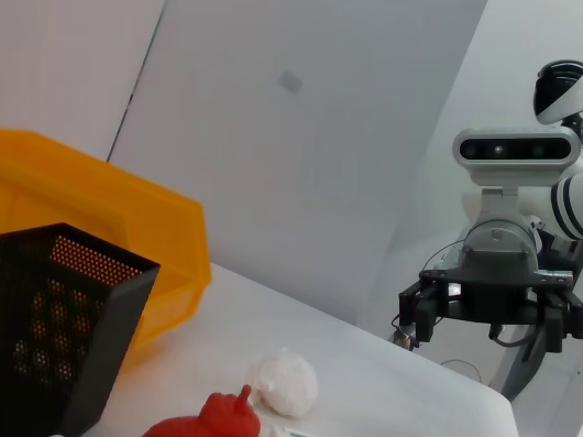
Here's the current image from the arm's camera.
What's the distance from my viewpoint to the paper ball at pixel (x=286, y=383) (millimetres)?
543
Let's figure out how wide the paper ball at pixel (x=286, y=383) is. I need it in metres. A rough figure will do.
0.06
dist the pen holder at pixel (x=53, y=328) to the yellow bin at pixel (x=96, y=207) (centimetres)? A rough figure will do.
12
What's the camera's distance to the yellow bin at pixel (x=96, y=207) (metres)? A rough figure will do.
0.47
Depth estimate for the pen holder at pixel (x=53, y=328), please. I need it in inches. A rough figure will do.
14
